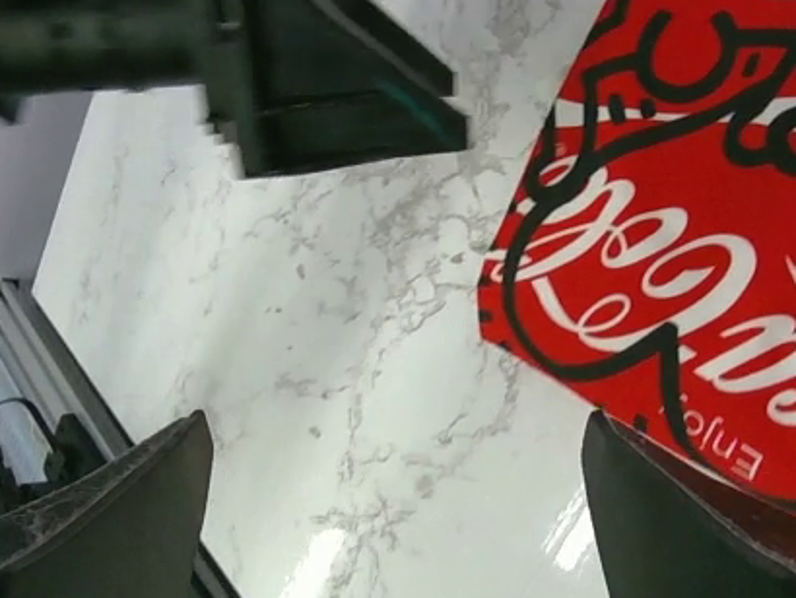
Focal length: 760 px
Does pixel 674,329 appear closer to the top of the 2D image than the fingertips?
Yes.

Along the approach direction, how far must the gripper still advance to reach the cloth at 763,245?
Looks like 11.6 centimetres.

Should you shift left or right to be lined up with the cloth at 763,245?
Going by the photo, right.

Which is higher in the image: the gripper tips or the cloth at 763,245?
In the image, the cloth at 763,245 appears higher than the gripper tips.

